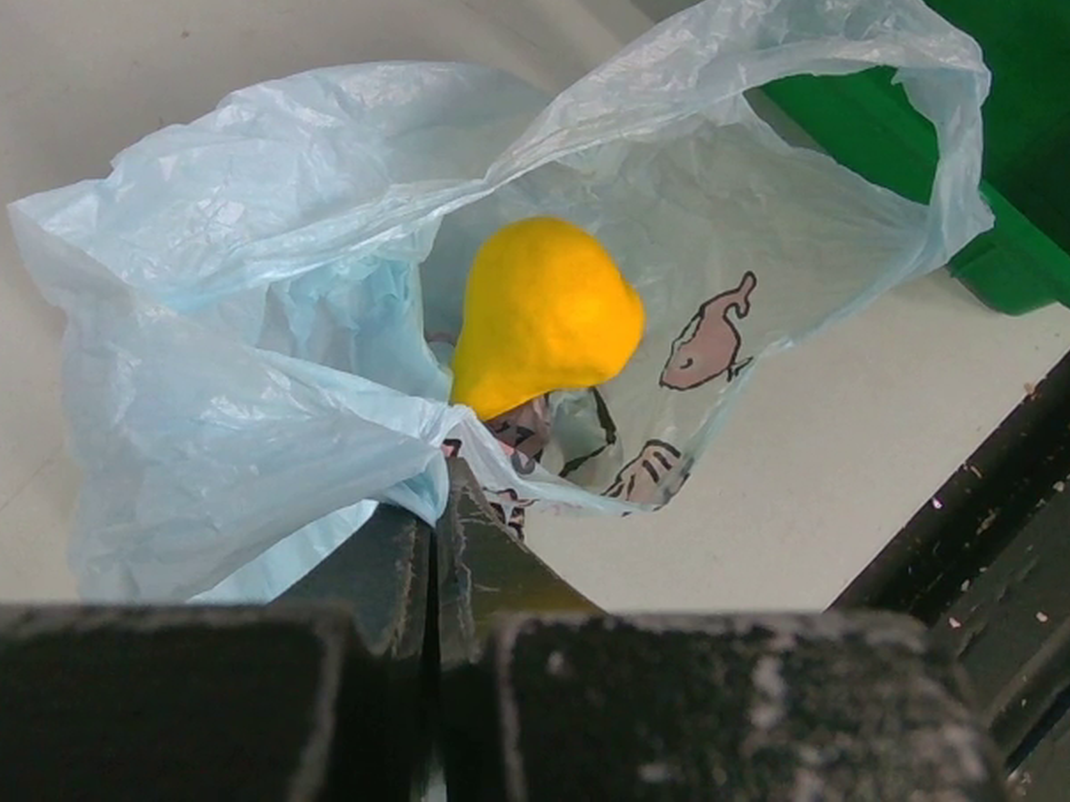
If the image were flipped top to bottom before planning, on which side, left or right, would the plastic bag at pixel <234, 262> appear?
left
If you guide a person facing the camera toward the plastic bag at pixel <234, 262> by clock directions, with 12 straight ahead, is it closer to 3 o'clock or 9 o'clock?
3 o'clock
